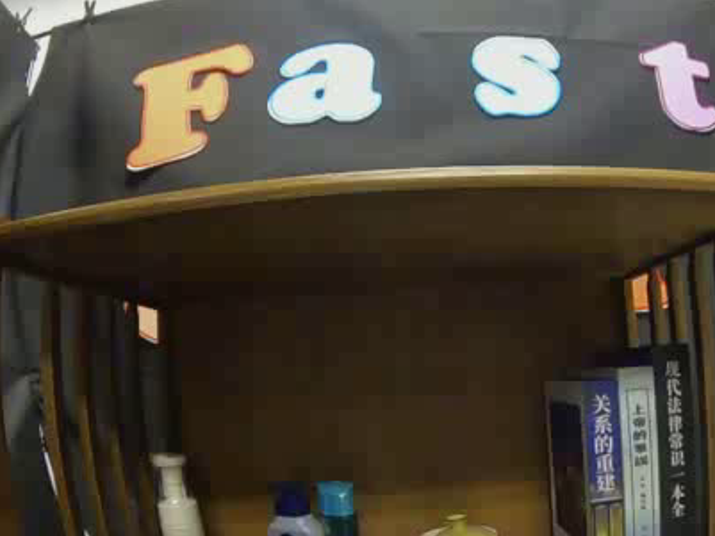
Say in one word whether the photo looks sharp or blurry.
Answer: Blurry
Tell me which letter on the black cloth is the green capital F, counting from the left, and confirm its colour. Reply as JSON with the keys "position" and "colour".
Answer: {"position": 1, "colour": "orange, not green"}
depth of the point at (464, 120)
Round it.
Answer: The range from the camera to the point at (464, 120) is 118 cm.
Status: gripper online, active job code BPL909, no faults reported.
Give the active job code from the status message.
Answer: BPL909
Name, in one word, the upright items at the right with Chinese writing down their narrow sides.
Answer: Books
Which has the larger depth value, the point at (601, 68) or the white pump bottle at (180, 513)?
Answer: From the camera's viewpoint, the farther of the point at (601, 68) and the white pump bottle at (180, 513) is the point at (601, 68).
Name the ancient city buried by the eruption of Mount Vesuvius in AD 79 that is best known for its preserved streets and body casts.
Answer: Pompeii
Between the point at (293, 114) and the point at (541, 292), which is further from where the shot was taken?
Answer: In terms of distance to the camera, between the point at (541, 292) and the point at (293, 114) the larger belongs to the point at (293, 114).
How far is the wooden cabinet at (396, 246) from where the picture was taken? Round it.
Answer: From the lens, the wooden cabinet at (396, 246) is about 51 cm away.
